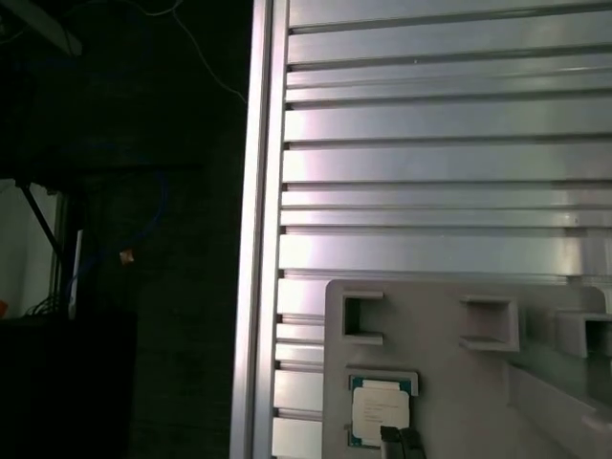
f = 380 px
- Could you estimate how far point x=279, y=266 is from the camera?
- 33.5cm.
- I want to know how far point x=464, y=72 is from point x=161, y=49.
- 127.2cm.
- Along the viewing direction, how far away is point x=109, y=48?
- 132.9cm.
